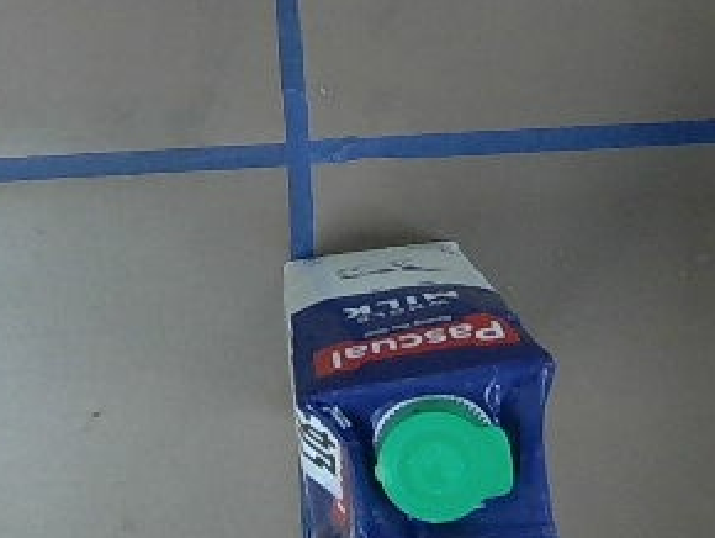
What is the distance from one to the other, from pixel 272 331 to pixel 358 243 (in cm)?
5.4

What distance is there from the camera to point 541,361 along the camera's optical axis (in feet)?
1.028

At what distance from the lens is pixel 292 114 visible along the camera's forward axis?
1.572 ft

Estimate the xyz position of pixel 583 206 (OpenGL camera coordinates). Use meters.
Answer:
(0.096, 0.027, -0.494)

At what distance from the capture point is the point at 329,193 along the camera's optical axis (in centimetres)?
48.7

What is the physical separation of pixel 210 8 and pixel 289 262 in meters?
0.112

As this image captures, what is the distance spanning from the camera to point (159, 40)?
0.470 meters

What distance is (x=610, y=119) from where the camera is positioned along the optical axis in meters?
0.488

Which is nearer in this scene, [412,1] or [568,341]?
[412,1]

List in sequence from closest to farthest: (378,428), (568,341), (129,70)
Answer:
(378,428) → (129,70) → (568,341)

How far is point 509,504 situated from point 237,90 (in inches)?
9.12

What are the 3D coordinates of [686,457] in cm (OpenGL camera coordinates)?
(14.4, -8.2, -51.9)

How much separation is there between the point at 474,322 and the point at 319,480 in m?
0.065

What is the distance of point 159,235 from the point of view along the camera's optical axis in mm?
486

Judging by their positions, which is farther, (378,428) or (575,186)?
(575,186)

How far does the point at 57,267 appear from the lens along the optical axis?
486mm

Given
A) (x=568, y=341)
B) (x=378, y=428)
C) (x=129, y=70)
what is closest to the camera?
(x=378, y=428)

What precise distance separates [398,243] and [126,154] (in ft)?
0.400

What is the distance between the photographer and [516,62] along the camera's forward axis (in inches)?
18.91

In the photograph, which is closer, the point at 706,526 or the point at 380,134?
the point at 380,134

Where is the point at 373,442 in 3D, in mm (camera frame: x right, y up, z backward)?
(4, -47, -313)

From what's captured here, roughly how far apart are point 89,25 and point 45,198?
0.075m

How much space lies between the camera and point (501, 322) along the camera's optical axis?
0.337m
